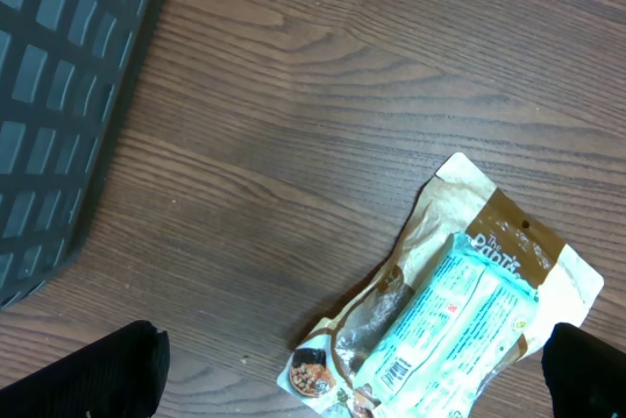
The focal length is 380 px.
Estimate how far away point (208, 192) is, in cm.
29.7
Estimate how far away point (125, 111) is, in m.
0.289
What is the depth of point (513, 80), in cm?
29.5
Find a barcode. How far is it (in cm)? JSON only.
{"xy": [396, 373], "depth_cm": 25.5}
